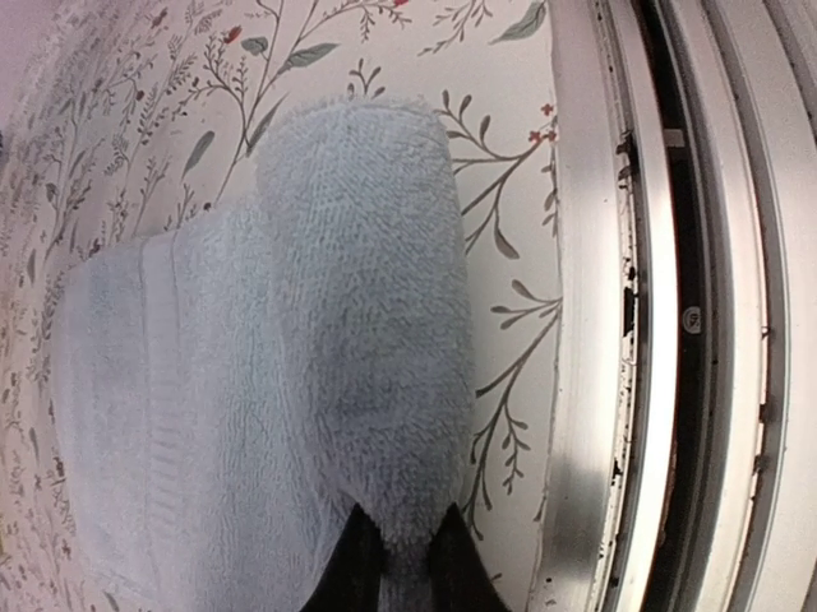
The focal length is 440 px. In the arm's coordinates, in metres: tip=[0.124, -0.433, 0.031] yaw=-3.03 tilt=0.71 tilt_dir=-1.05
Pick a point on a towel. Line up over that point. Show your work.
Towel: at (264, 360)
Where the gripper would land: (406, 519)
Gap right in the image ≈ -0.063 m
Gap up in the image ≈ 0.040 m
Image right, in the arm's axes = (cos(yaw), sin(yaw)) = (cos(-3.03), sin(-3.03)) = (-0.994, -0.111)
Image up, in the arm's axes = (-sin(yaw), cos(yaw)) = (0.111, -0.994)
Move = gap right × image right + gap up × image up = -0.063 × (-0.994, -0.111) + 0.040 × (0.111, -0.994) = (0.067, -0.033) m
Target = tip + move = (0.124, -0.433) + (0.067, -0.033) = (0.191, -0.466) m
Length of the move = √(0.067² + (-0.033)²) = 0.075 m
Lined up before the move (within 0.02 m)? 0.075 ≥ 0.02, so no
